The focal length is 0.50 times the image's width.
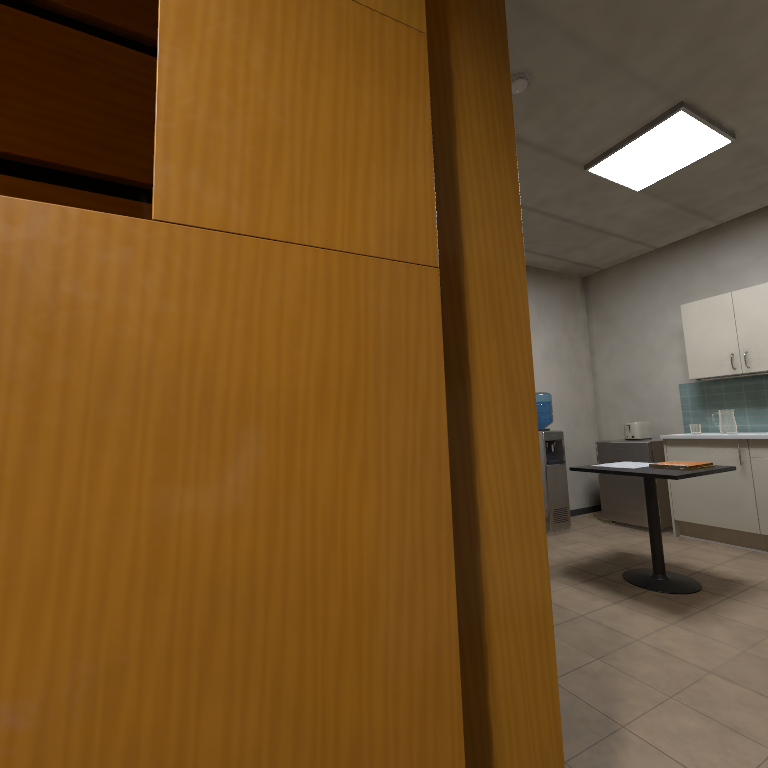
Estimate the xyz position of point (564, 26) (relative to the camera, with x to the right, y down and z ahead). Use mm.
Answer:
(845, -1674, 1870)

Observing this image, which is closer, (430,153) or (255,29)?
(255,29)

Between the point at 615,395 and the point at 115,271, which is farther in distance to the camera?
the point at 615,395

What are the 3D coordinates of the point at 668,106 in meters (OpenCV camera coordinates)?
(1.689, -1.648, 2.371)

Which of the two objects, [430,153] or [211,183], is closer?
[211,183]

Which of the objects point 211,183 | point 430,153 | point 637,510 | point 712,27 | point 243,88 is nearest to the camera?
point 211,183

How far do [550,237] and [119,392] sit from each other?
14.196 ft

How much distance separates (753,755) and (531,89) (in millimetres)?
2980

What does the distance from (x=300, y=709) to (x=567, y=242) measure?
4549 millimetres

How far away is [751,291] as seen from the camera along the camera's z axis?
3.36 m

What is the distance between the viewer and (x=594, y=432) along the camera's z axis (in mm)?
4877

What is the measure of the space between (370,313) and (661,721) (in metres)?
1.84

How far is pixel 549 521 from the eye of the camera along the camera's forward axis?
12.763 feet

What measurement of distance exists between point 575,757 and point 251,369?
1.63 meters

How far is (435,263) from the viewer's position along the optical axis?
2.001 feet

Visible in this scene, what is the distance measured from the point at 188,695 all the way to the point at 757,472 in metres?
4.12

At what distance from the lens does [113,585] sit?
39.4 cm

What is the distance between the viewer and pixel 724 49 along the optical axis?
201.6cm

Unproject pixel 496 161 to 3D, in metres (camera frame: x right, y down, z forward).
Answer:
(0.223, -0.442, 0.793)

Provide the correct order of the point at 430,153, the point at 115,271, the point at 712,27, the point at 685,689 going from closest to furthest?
the point at 115,271, the point at 430,153, the point at 685,689, the point at 712,27

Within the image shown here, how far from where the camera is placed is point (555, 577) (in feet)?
9.03

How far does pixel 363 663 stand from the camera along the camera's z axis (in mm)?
492

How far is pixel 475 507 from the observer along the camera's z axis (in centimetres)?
67.1
